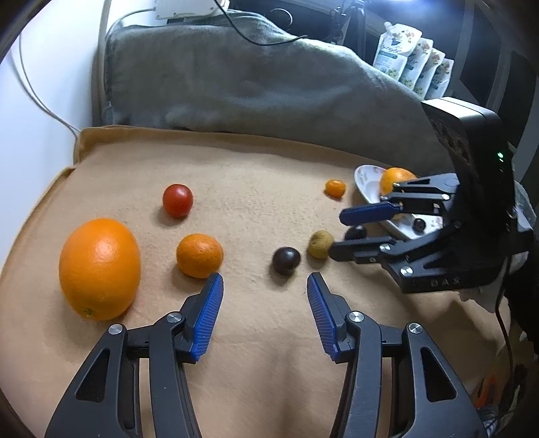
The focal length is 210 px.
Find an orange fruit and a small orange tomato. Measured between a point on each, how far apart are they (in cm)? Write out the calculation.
Orange fruit: pixel (199, 254), depth ~ 13.8 cm
Small orange tomato: pixel (336, 187), depth ~ 25.5 cm
Difference across the image ~ 15.3 cm
Depth difference = 25.5 - 13.8 = 11.7 cm
Distance = sqrt(difference across the image**2 + depth difference**2) = sqrt(15.3**2 + 11.7**2) = 19.3 cm
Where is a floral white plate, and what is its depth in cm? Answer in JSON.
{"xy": [367, 175], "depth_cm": 29.0}
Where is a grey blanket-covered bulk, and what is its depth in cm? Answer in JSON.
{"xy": [193, 75], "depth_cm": 22.2}
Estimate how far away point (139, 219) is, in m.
0.17
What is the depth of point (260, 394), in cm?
10.0
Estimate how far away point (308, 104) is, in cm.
26.1
